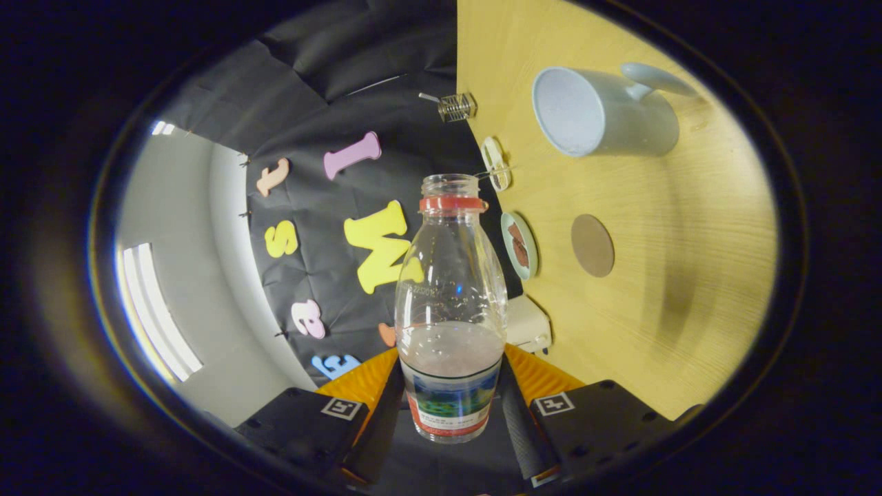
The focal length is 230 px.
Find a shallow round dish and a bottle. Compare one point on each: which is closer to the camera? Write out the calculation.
Shallow round dish: pixel (513, 219), depth: about 57.3 cm
Bottle: pixel (451, 295), depth: about 9.5 cm
Compare the depths: 9.5 < 57.3
Closer to the camera: bottle
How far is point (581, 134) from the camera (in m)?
0.10
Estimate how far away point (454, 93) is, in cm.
73.6
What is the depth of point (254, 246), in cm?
98.9
